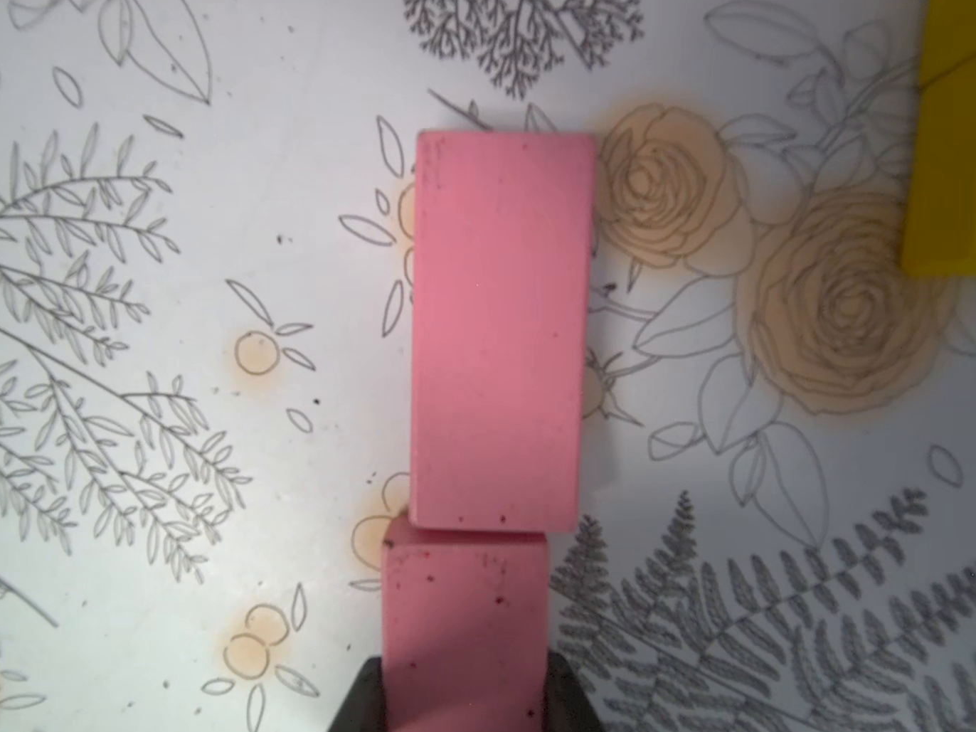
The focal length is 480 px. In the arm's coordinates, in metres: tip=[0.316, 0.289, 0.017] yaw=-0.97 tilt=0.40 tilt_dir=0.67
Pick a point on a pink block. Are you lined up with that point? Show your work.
Pink block: at (465, 630)
Where the gripper would land: (462, 683)
Error right in the picture ≈ 0.000 m
Error up in the picture ≈ 0.017 m
Picture right, in the arm's axes = (cos(yaw), sin(yaw)) = (cos(-0.97), sin(-0.97)) = (0.565, -0.825)
Picture up, in the arm's axes = (-sin(yaw), cos(yaw)) = (0.825, 0.565)
Move = error right × picture right + error up × picture up = 0.000 × (0.565, -0.825) + 0.017 × (0.825, 0.565) = (0.014, 0.010) m
Target = tip + move = (0.316, 0.289) + (0.014, 0.010) = (0.330, 0.299) m
Length of the move = √(0.014² + 0.010²) = 0.017 m
Lined up (within 0.02 m)? 0.017 < 0.02, so yes
